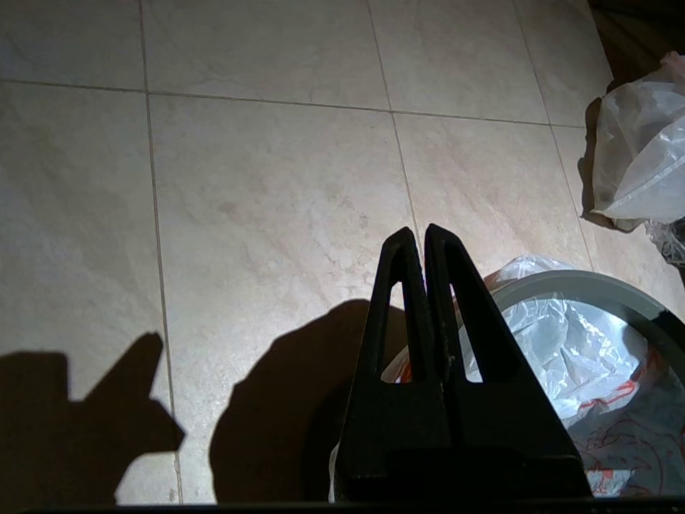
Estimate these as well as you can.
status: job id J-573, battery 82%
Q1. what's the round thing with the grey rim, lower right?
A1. A bin with a plastic bag in it

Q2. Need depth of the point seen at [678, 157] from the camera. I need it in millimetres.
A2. 579mm

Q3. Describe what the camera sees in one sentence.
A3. A black two-fingered gripper is over a beige tiled floor, with a grey-rimmed bin lined with a plastic bag at the lower right, another translucent bag at the right edge, and dark shadows at the lower left.

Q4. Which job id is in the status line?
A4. J-573

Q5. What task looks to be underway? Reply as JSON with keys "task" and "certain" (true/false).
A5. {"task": "possibly handling trash or plastic bags around a lined bin", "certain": false}

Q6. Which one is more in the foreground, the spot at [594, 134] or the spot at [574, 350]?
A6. The spot at [574, 350]

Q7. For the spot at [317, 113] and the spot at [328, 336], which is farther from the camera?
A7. The spot at [317, 113]

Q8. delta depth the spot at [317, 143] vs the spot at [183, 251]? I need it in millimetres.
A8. 94mm

